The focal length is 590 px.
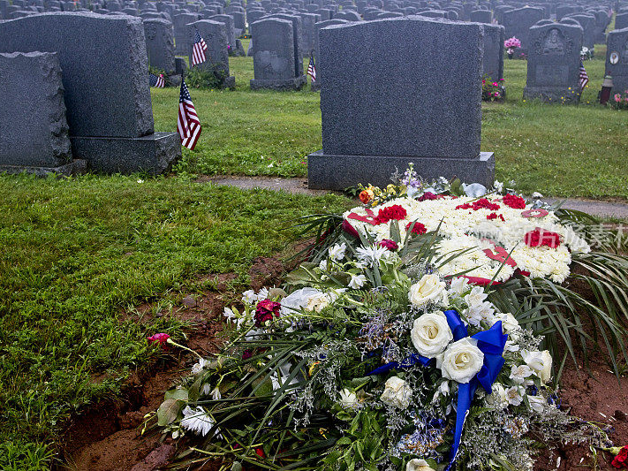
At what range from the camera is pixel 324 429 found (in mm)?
2035

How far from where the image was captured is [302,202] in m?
5.09

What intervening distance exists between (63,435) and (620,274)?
101 inches

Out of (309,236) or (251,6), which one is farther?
(251,6)

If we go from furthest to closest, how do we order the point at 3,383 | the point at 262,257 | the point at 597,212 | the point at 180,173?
the point at 180,173
the point at 597,212
the point at 262,257
the point at 3,383

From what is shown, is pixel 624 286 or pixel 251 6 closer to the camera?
pixel 624 286

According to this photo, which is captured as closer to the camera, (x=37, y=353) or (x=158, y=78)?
(x=37, y=353)

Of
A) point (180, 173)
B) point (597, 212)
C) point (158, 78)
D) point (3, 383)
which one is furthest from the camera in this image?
point (158, 78)

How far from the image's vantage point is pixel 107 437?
230 cm

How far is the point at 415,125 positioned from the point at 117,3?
23945mm

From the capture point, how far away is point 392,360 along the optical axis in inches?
77.2

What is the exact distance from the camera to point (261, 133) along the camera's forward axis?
27.3 feet

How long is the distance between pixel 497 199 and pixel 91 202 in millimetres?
3100

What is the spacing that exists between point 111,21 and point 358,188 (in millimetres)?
2853

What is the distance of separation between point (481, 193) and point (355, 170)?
5.68 feet

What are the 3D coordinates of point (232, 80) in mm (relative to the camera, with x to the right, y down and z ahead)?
(-1883, -3584, 13735)

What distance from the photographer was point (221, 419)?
2.16 m

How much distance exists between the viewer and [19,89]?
5731mm

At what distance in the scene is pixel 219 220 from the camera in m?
4.49

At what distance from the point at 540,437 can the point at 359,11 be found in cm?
2836

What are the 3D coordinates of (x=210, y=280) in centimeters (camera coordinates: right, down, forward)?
(-61, 27, 350)

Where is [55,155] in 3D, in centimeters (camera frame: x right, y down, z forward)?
(-255, -78, 586)

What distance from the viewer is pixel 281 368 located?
218 centimetres
